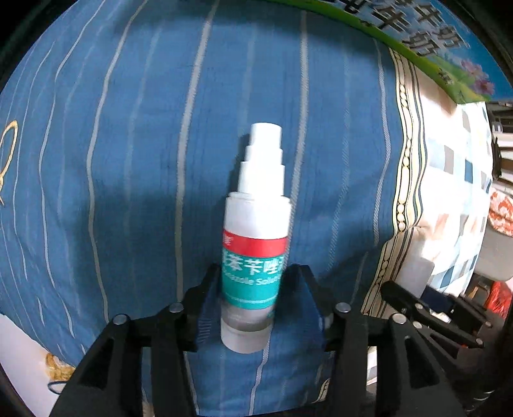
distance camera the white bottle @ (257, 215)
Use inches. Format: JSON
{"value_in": 3.3}
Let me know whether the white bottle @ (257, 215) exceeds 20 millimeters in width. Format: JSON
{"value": true}
